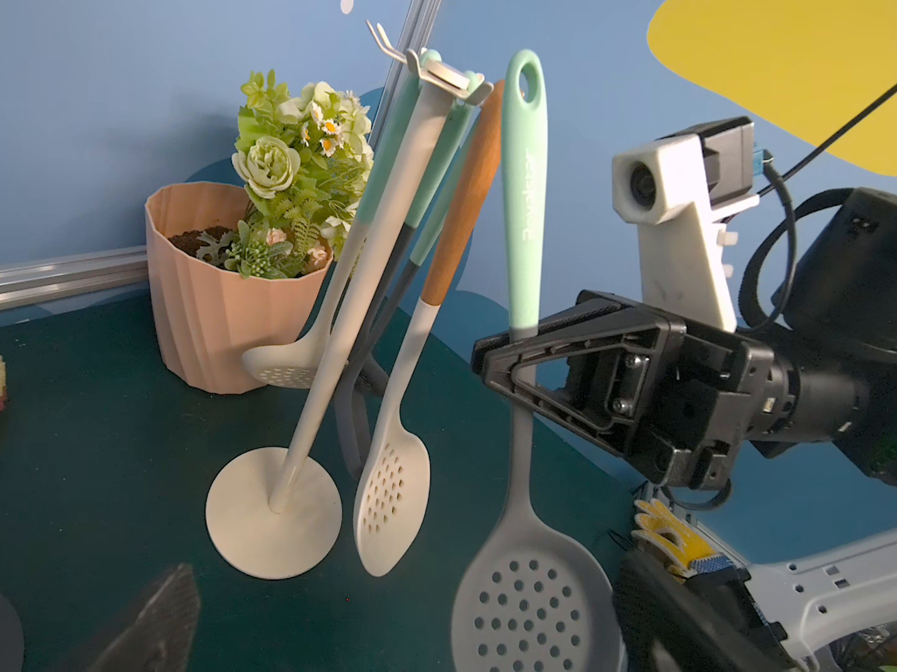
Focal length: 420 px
my fingertips and the rack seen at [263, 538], less than 0.2 metres apart? Yes or no? -> no
In which lateral direction, left or right, does the skimmer sit relative to the gripper? -> right
How far does the arm still need to advance before the fingertips are even with the skimmer? In m, please. Roughly is fine. -> approximately 0.12 metres
